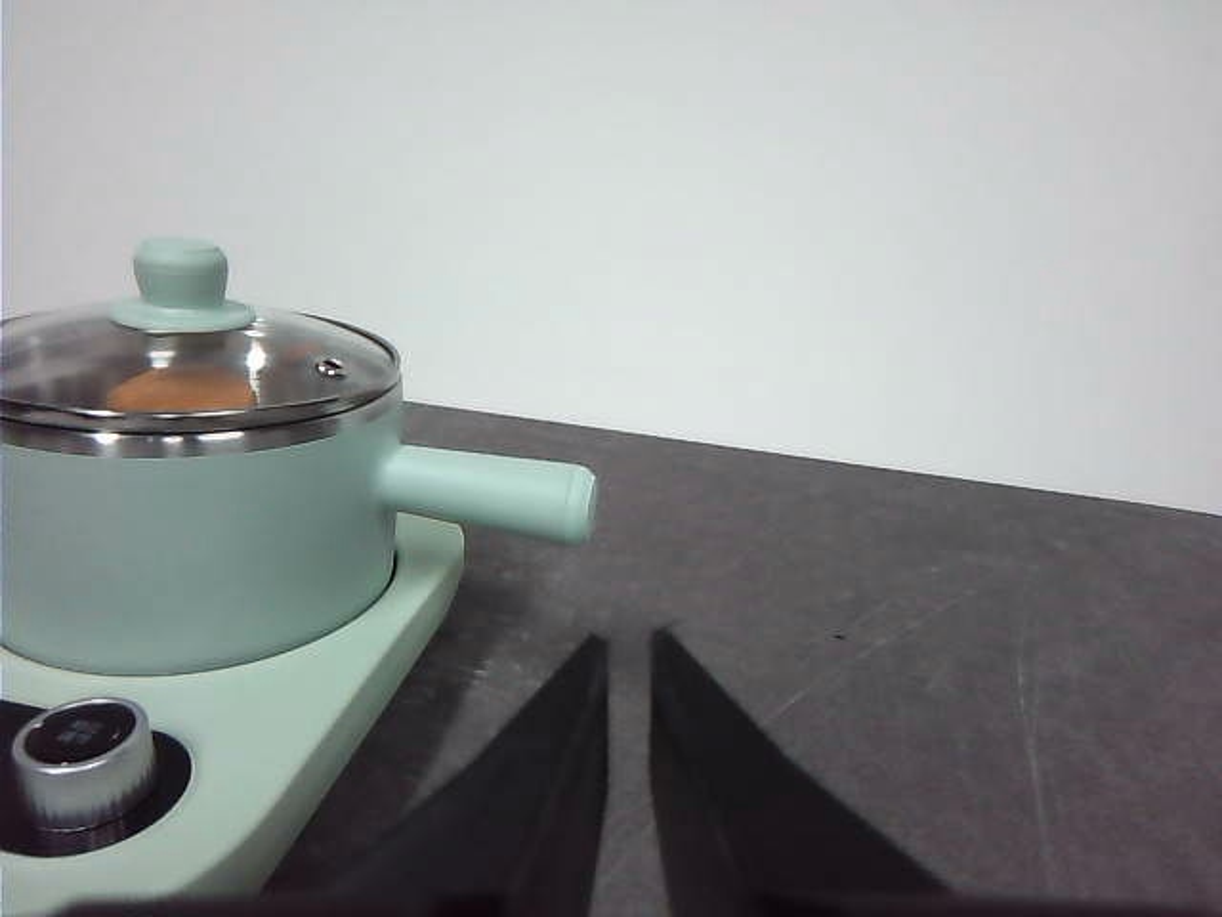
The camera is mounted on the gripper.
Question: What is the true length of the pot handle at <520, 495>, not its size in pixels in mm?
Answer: The span of the pot handle at <520, 495> along its longest direction is 82 mm.

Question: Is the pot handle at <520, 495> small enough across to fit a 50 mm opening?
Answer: Yes.

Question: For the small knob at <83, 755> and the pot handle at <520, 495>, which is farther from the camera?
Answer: Between the small knob at <83, 755> and the pot handle at <520, 495>, the object deeper in the scene is the pot handle.

